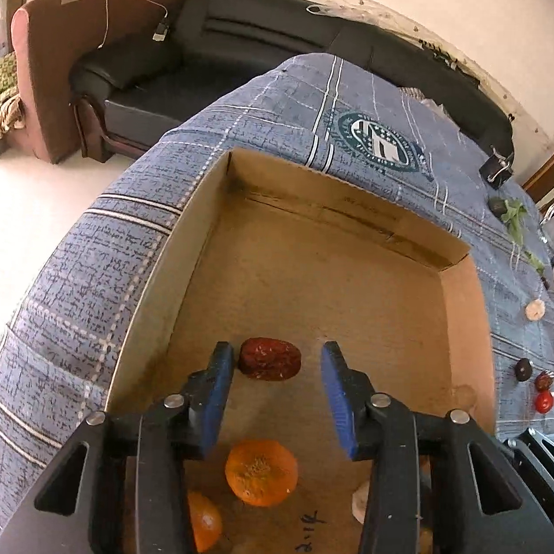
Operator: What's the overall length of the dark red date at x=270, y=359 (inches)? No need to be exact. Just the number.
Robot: 1
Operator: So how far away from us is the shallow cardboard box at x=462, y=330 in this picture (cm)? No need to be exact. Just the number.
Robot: 17
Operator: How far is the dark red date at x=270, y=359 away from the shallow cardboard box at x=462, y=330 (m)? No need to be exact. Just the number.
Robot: 0.15
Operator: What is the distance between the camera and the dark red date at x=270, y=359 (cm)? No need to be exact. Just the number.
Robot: 12
